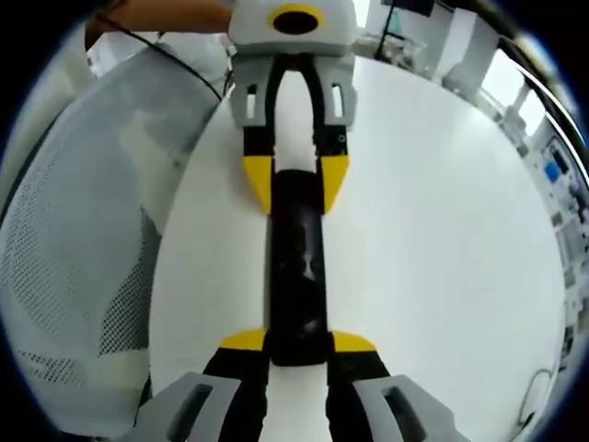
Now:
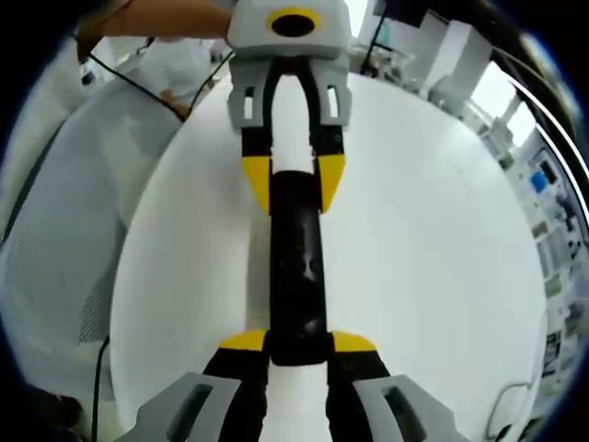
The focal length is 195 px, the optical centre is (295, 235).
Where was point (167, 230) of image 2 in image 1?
[226, 222]
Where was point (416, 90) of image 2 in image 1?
[429, 78]
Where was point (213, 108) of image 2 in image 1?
hidden
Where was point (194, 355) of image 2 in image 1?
[283, 381]
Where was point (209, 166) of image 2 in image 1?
hidden
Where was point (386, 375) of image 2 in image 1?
on the gripper
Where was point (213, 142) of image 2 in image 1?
hidden
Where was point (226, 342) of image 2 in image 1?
on the gripper
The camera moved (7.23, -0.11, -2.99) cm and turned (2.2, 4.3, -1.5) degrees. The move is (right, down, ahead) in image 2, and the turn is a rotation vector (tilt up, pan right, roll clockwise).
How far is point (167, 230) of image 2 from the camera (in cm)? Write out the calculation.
Same point in image 1: (226, 222)
Lens distortion: too large to triangulate
Depth ~ 18.1 cm
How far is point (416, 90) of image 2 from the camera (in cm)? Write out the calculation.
Same point in image 1: (429, 78)
Lens distortion: too large to triangulate
Depth ~ 142.4 cm
